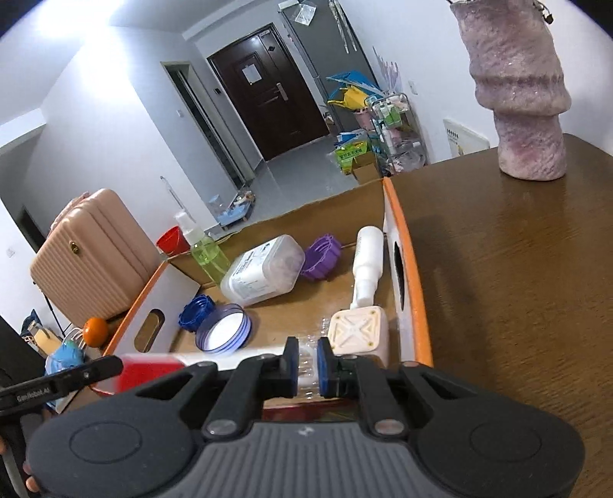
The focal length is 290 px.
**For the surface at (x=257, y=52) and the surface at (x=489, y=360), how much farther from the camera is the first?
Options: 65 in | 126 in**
126 in

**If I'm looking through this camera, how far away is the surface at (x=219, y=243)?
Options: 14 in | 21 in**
14 in

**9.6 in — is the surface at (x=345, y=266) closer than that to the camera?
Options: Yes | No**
No

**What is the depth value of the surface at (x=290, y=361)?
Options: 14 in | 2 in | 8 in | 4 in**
4 in

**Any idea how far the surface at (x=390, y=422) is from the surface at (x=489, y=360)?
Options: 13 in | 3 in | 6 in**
6 in

